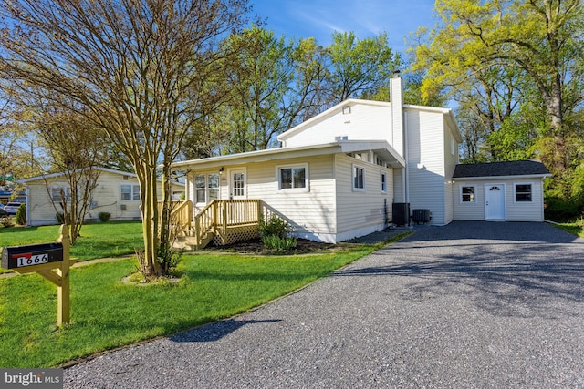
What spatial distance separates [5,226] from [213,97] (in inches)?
769

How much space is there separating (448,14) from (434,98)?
20.7ft

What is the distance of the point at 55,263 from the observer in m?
3.53

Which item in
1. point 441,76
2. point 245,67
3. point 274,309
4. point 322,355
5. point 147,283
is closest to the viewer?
point 322,355

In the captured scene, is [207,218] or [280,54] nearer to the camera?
[207,218]

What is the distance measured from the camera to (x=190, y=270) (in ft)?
21.1

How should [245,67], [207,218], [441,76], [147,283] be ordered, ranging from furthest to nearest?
[441,76], [207,218], [245,67], [147,283]

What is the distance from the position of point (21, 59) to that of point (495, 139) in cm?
2652

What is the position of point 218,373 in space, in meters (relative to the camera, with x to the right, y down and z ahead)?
(-0.62, 1.50, 2.64)

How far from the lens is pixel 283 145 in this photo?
19188mm

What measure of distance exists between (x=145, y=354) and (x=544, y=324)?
431 centimetres

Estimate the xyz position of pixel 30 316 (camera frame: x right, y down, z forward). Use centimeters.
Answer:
(-329, 154, 397)

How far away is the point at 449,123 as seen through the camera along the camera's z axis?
16.4 m

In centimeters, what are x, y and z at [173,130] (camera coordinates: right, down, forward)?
(-222, -120, 592)

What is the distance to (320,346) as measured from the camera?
3.11 metres

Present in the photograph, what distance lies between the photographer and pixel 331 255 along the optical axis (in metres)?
7.82

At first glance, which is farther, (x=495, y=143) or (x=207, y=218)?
(x=495, y=143)

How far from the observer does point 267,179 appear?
1082 centimetres

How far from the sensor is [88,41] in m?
4.86

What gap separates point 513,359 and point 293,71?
25376 millimetres

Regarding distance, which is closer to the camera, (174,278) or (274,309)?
(274,309)

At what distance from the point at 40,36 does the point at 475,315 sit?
7.13 meters

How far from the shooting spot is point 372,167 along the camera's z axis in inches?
493
